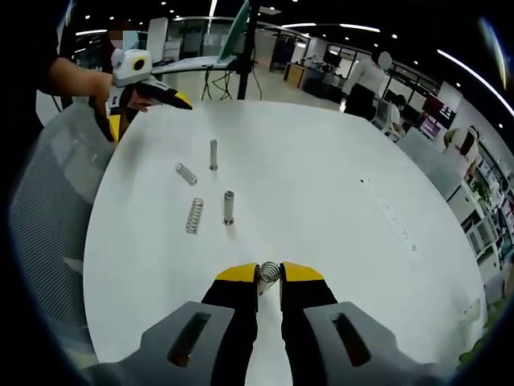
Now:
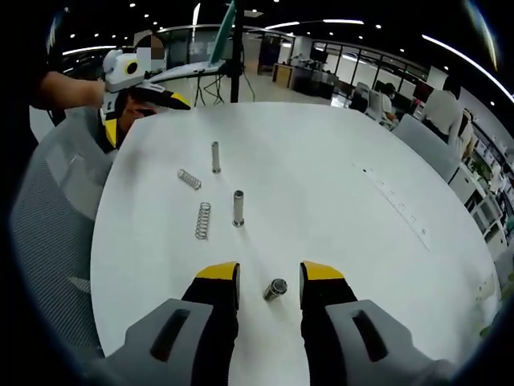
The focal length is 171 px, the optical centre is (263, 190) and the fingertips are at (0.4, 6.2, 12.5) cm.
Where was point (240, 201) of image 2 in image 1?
[230, 201]
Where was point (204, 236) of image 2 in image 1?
[194, 231]
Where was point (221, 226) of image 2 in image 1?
[211, 222]
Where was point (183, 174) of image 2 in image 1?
[181, 168]
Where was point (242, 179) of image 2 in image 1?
[238, 178]
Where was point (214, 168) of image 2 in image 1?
[211, 165]
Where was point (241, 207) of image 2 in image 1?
[231, 206]
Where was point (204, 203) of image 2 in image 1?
[197, 198]
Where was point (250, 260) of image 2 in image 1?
[236, 258]
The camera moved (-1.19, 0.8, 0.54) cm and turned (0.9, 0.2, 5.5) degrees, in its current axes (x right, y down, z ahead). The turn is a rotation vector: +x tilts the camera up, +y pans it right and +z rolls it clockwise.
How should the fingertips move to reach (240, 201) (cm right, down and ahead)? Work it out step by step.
In image 1: (230, 201)
Lens distortion: small
With the camera's turn undone = (230, 201) rotated by (-0.9, -0.2, -5.5) degrees = (231, 207)
Parallax in x = 231 − 240 = -9 px, too small to triangulate
Depth by eye ≈ 19.6 cm
Right of the camera = (x − centre x) × depth / focal length = (240 − 263) × 19.6 / 171 = -2.6 cm
Down from the camera = (y − centre y) × depth / focal length = (201 − 190) × 19.6 / 171 = 1.3 cm
Offset = (right, down, depth) − fingertips = (-2.6, 1.3, 19.6) − (0.4, 6.2, 12.5) = (-3.0, -4.9, 7.1) cm
Between the fingers? no
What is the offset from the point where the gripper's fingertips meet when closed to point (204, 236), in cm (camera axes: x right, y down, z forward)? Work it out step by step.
In image 1: (194, 231)
Lens distortion: small
With the camera's turn undone = (194, 231) rotated by (-0.9, -0.2, -5.5) degrees = (197, 240)
Parallax in x = 197 − 204 = -7 px, too small to triangulate
Depth by eye ≈ 20.8 cm
Right of the camera ≈ -7.7 cm
Down from the camera ≈ 6.0 cm
Offset = (right, down, depth) − fingertips = (-7.7, 6.0, 20.8) − (0.4, 6.2, 12.5) = (-8.1, -0.2, 8.3) cm
Between the fingers? no
